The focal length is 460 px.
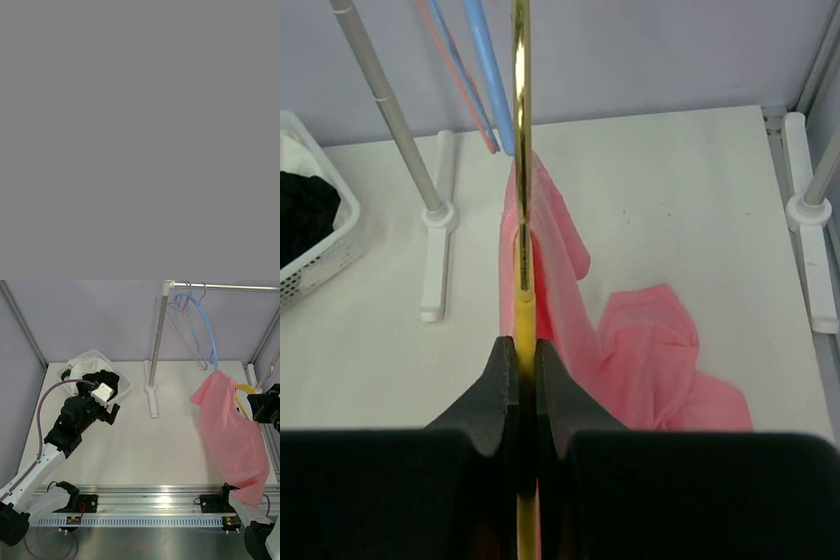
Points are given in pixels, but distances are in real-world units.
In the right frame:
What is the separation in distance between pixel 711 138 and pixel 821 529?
79.6cm

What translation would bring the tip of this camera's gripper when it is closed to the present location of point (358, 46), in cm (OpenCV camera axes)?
(-19.7, -26.1, 31.0)

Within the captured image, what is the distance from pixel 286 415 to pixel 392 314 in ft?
0.667

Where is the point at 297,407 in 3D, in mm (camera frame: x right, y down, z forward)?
(-376, 183, 627)

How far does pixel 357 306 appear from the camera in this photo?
694 millimetres

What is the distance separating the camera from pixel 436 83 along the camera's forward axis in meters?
0.751

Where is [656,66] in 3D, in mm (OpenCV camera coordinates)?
(149, -332, 718)

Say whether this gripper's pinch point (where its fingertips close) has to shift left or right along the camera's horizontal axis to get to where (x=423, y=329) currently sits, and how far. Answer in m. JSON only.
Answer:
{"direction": "left", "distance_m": 0.191}

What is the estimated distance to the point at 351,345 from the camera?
2.173 ft

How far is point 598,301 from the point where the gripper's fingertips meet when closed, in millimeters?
499

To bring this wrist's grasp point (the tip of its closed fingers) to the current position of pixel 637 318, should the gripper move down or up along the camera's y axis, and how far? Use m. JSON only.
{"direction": "down", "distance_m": 0.031}

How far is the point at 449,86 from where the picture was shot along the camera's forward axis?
758mm

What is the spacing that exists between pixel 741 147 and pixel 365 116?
2.142 ft

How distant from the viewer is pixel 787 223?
662mm

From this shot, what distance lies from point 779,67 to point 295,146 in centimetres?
78.4

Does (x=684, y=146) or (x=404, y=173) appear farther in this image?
(x=404, y=173)

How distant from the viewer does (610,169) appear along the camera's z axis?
751mm

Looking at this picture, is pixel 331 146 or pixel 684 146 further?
pixel 331 146

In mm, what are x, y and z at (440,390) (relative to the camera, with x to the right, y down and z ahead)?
(-163, 150, 612)

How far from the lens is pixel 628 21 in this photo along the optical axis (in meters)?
0.656

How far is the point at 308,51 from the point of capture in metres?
0.697

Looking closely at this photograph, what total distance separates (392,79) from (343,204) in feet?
0.734

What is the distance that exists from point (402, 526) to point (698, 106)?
0.853 metres

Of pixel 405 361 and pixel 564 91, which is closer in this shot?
pixel 405 361

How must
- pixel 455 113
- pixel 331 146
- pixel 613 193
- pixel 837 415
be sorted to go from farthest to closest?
pixel 331 146 > pixel 455 113 > pixel 613 193 > pixel 837 415

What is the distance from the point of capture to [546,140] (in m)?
0.800

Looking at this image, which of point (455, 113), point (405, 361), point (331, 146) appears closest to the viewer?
point (405, 361)
